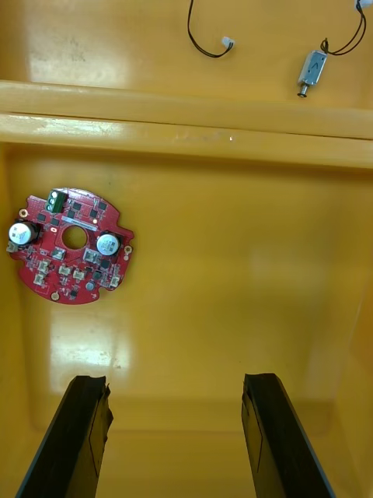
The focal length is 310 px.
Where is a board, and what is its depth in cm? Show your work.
Position in the image: (69, 246)
Edge pixels: (51, 299), (87, 192)
Apparent span = √((87 − 51)² + (299 − 192)²) = 113 px
Physical span ≈ 9.0 cm
Distance = focal length × physical span ÷ apparent span = 310 × 9.0 ÷ 113 = 24.7 cm
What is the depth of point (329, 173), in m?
0.24
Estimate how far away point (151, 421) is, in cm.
30.2
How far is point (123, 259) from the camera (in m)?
0.24
